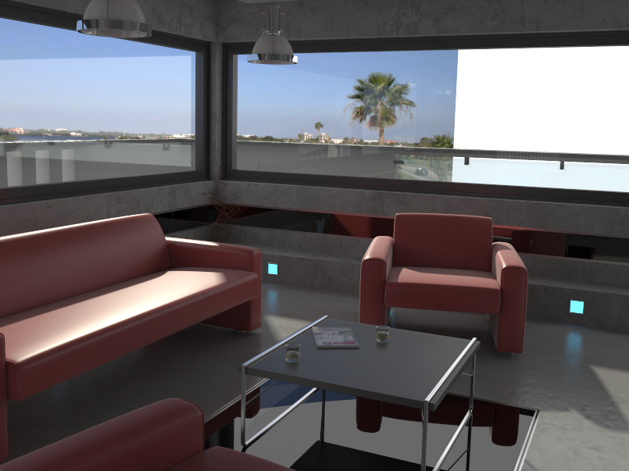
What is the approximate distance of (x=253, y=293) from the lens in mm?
5092

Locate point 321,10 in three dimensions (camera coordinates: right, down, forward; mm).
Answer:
(70, -2234, 6806)

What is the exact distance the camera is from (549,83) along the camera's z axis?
244 inches

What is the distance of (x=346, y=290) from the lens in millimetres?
6691

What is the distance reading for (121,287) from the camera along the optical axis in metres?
4.64

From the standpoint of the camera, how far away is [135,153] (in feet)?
21.5

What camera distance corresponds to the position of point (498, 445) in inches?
142

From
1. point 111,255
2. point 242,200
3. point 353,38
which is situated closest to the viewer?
point 111,255

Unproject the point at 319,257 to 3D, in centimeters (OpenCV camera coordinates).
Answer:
(5, 22, 688)

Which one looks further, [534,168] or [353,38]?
[353,38]

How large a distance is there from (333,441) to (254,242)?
161 inches

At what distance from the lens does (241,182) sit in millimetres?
7472

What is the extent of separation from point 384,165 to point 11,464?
17.8ft

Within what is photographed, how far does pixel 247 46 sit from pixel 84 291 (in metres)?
3.73

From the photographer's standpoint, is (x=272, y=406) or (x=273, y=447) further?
(x=272, y=406)

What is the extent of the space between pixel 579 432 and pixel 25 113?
4456mm

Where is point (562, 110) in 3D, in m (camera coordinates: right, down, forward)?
(2.22, -1.12, 6.19)

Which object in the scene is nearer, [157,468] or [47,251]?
[157,468]

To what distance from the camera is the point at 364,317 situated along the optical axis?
509cm

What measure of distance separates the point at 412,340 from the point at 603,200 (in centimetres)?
307

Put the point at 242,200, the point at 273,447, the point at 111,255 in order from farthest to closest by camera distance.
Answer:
the point at 242,200 → the point at 111,255 → the point at 273,447

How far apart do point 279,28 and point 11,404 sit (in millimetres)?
3192

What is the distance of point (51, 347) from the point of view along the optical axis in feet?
11.1
